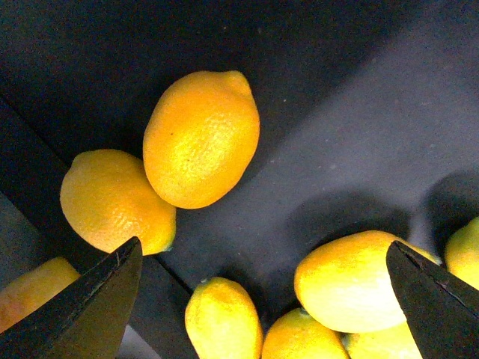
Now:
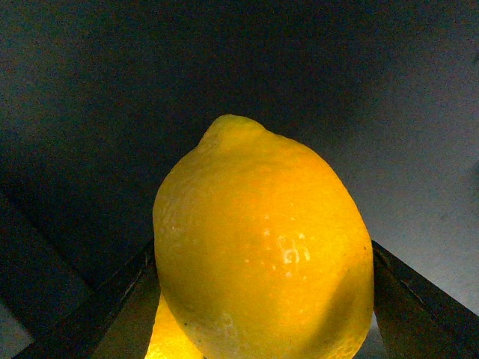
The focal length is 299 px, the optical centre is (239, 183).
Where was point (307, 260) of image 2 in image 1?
moved
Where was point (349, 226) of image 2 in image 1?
moved
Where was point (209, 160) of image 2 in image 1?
moved
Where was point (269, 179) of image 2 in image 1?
moved
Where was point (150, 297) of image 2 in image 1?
on the gripper
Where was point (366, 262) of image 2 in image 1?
moved
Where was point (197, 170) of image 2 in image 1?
moved
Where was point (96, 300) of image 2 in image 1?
on the gripper
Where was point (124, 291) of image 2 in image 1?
on the gripper
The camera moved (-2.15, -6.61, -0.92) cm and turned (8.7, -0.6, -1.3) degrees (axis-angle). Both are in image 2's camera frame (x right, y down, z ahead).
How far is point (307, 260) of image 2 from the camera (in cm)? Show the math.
Same point in image 1: it moved, so can't triangulate
Estimated depth ≈ 7.0 cm
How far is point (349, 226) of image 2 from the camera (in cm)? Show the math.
Same point in image 1: it moved, so can't triangulate
Estimated depth ≈ 7.9 cm
